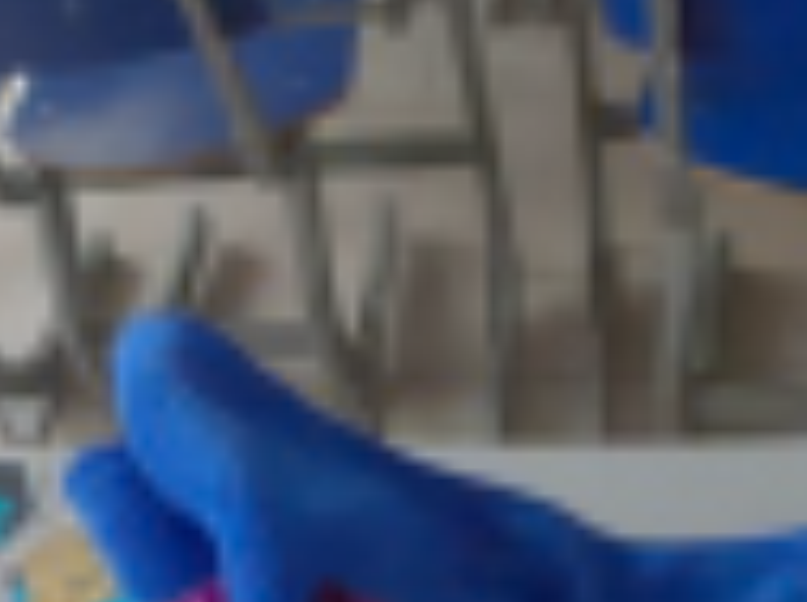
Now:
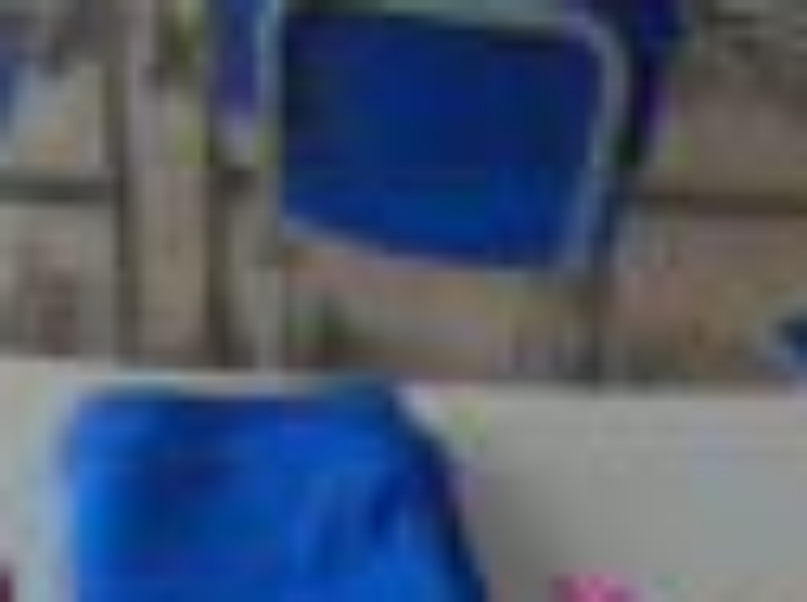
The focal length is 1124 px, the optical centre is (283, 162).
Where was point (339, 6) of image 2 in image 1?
out of view
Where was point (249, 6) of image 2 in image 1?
out of view
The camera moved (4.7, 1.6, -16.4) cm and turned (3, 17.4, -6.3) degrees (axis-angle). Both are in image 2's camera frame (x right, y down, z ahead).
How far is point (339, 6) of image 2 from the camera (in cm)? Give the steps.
In image 1: out of view, so can't triangulate
Estimated depth ≈ 89.0 cm
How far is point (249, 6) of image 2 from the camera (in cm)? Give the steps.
In image 1: out of view, so can't triangulate
Estimated depth ≈ 92.4 cm
